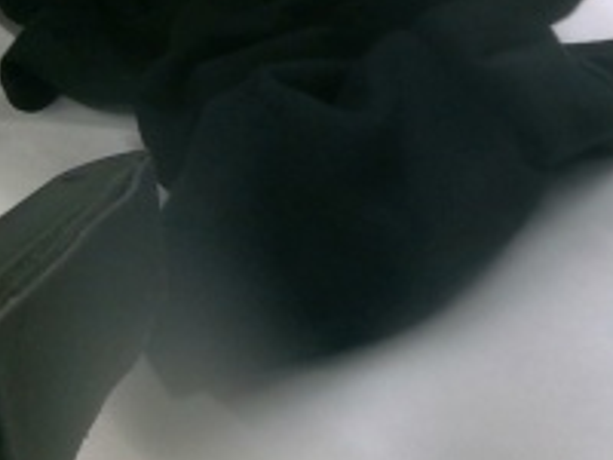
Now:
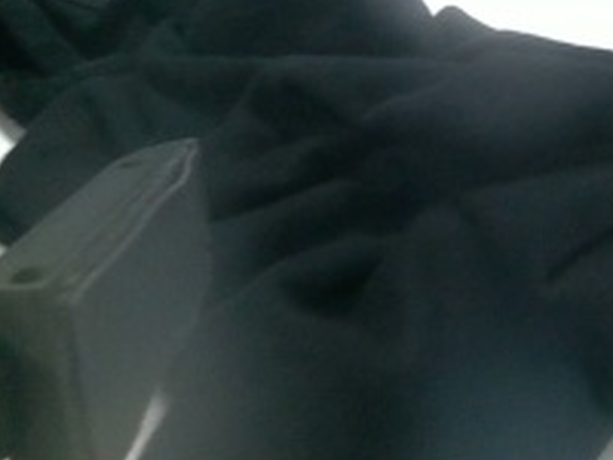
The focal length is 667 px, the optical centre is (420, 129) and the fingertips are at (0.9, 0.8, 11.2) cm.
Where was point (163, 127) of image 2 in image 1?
[158, 2]
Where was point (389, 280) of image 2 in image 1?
[358, 77]
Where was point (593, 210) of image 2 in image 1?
[517, 14]
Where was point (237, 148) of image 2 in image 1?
[226, 6]
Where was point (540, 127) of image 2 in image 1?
out of view
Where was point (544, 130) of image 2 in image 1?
out of view
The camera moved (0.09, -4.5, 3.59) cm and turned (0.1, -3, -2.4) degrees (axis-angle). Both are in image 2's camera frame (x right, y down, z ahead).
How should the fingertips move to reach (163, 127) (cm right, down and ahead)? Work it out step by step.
In image 1: (158, 2)
Lens distortion: small
Corrected for the turn = (158, 2) rotated by (-0.1, 3, 2.4) degrees = (203, -4)
Parallax in y = -4 - 127 = -131 px
Pixels from centre = -4 - 129 = -133 px
Depth = (focal length * move down - pixels from centre * move ahead) / parallax = (667 * (-4.5) - (-133) * 3.59) / (-131) = (-3001.5 - (-477.47)) / (-131) = -2524.03 / (-131) = 19.3 cm
Right of the camera = (x - centre x) * depth / focal length = (163 - 420) * 19.3 / 667 = -7.4 cm
Down from the camera = (y - centre y) * depth / focal length = (127 - 129) * 19.3 / 667 = -0.1 cm
Offset = (right, down, depth) - fingertips = (-7.4, -0.1, 19.3) - (0.9, 0.8, 11.2) = (-8.3, -0.9, 8.1) cm
Would closing now pinch that exact spot? no
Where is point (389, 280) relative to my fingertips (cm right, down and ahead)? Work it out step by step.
In image 1: (358, 77)
Lens distortion: small
Corrected for the turn = (358, 77) rotated by (-0.1, 3, 2.4) degrees = (395, 77)
Parallax in y = 77 - 280 = -203 px
Pixels from centre = 77 - 129 = -52 px
Depth = (focal length * move down - pixels from centre * move ahead) / parallax = (667 * (-4.5) - (-52) * 3.59) / (-203) = (-3001.5 - (-186.68)) / (-203) = -2814.82 / (-203) = 13.9 cm
Right of the camera = (x - centre x) * depth / focal length = (389 - 420) * 13.9 / 667 = -0.6 cm
Down from the camera = (y - centre y) * depth / focal length = (280 - 129) * 13.9 / 667 = 3.1 cm
Offset = (right, down, depth) - fingertips = (-0.6, 3.1, 13.9) - (0.9, 0.8, 11.2) = (-1.5, 2.3, 2.7) cm
Would closing now pinch that exact spot? no
